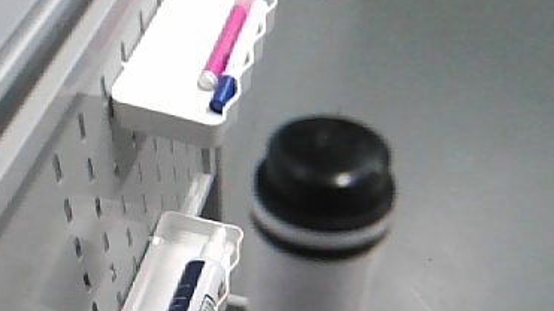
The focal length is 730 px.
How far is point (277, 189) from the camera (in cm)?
7.2
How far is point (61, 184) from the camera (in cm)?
48.0
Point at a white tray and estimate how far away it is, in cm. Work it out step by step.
Pixel: (160, 99)
Edges: (147, 29), (250, 73)
Span in the image = √((250 − 147)² + (73 − 29)²) = 112 px
Actual span ≈ 9.2 cm
Distance = focal length × actual span / span in the image = 730 × 9.2 / 112 = 60.0 cm
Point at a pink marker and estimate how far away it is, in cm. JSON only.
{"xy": [217, 65], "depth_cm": 58.3}
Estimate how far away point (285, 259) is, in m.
0.076
